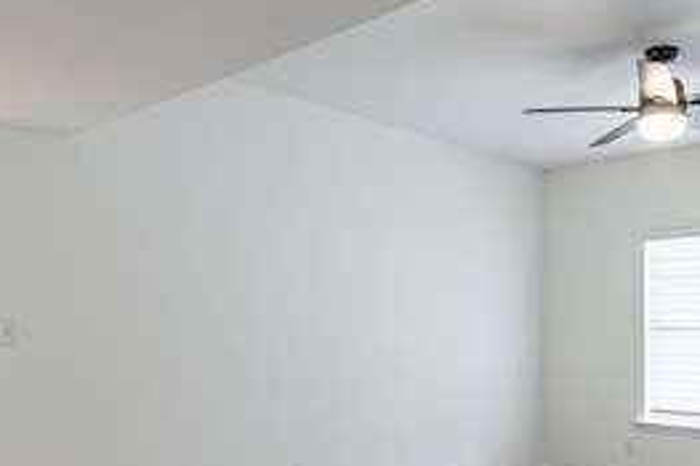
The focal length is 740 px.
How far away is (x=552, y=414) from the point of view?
5.96m

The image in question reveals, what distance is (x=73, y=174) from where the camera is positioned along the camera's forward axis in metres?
3.91

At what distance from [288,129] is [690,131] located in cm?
250

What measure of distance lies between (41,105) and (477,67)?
198cm

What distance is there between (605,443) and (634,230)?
68.3 inches

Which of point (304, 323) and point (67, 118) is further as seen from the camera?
point (304, 323)

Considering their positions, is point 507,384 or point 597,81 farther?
point 507,384

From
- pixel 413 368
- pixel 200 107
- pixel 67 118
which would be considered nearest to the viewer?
pixel 67 118

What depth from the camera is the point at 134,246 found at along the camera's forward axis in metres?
4.06

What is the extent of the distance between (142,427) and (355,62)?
216 centimetres

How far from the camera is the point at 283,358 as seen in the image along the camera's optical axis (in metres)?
4.50

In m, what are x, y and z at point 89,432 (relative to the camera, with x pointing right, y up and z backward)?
(-1.22, -0.99, -3.80)

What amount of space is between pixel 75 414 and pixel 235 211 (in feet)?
4.44

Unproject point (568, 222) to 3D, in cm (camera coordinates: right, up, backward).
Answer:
(186, 9, -602)

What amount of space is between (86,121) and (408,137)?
2296 mm

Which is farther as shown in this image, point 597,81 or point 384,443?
point 384,443

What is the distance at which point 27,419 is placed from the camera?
3659mm

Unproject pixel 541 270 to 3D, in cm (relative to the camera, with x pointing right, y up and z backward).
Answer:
(167, -32, -617)

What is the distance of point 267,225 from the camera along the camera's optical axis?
14.9ft

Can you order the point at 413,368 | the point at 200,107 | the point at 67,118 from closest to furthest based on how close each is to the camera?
the point at 67,118 < the point at 200,107 < the point at 413,368

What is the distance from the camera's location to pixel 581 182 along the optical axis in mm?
5960

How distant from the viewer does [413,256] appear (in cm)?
524

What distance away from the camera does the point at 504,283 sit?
584 cm
